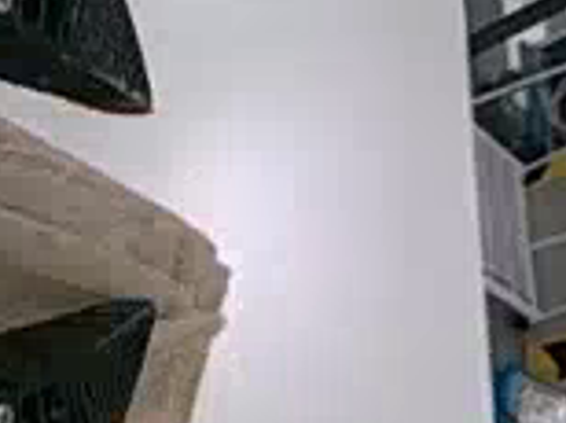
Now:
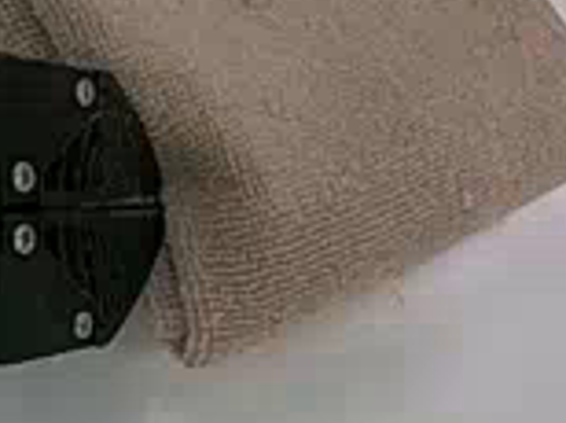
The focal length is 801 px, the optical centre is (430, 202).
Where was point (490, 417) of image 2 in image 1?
out of view
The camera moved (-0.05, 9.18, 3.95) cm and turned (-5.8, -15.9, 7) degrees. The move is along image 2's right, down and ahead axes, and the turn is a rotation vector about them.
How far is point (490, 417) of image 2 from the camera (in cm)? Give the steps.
In image 1: out of view, so can't triangulate
Depth by eye ≈ 26.5 cm
